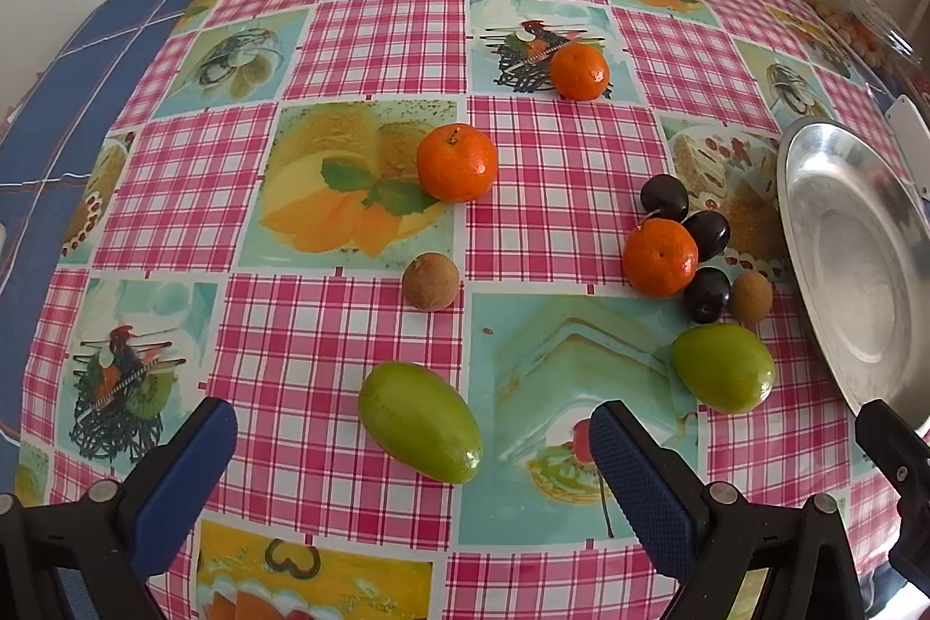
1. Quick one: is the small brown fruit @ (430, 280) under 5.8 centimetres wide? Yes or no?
Yes
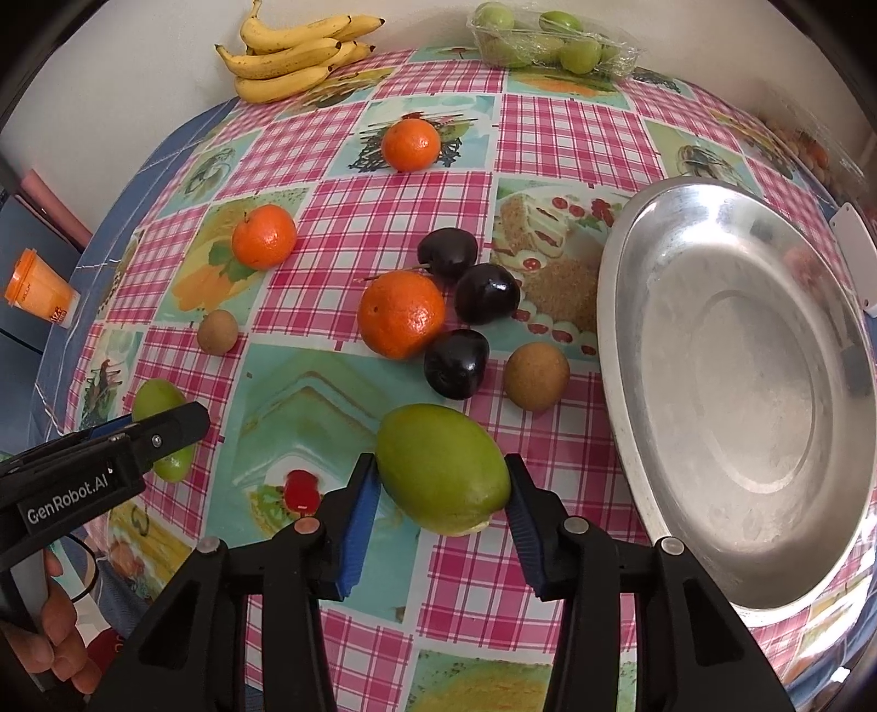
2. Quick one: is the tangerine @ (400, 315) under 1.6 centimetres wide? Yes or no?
No
